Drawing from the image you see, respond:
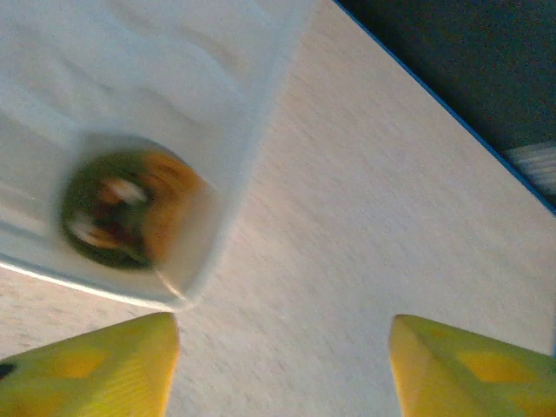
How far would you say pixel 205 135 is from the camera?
0.977ft

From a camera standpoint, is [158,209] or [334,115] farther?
[334,115]

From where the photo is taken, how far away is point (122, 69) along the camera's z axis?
10.55 inches

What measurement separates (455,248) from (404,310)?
0.131 meters

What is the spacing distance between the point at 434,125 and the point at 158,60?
366 mm

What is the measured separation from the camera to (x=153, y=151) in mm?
180

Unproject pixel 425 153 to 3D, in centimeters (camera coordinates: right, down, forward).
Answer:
(19.7, -7.3, 45.0)

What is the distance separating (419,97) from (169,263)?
40.7cm

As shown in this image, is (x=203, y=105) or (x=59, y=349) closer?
(x=59, y=349)

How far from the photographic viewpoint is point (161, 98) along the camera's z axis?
0.922ft

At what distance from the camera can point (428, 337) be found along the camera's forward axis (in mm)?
75

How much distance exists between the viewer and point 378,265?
1.285 ft

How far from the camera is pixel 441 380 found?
6.4 centimetres

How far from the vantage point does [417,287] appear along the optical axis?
16.63 inches

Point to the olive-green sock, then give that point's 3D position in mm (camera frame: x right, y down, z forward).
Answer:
[122, 208], at (-79, 0, 171)

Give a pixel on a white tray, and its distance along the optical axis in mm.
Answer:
(174, 52), 289 mm

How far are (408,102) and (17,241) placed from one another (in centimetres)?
44.0

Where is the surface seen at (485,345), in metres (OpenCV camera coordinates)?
(0.044, 0.029, 0.071)

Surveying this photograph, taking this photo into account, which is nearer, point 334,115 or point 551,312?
point 334,115
